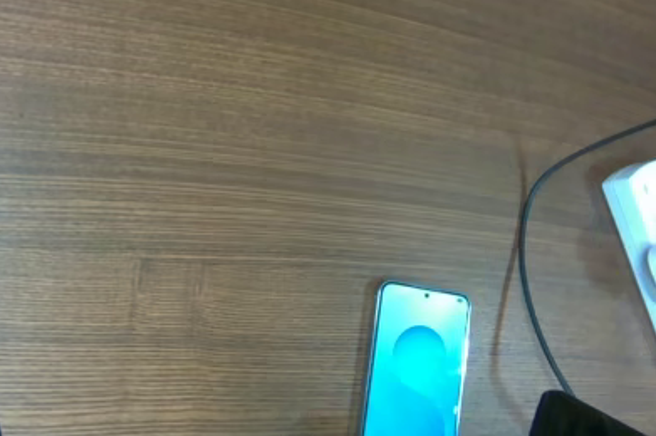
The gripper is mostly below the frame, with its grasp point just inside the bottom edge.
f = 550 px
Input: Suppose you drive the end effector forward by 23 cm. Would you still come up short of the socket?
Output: yes
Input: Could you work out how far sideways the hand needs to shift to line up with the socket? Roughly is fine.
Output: right: 29 cm
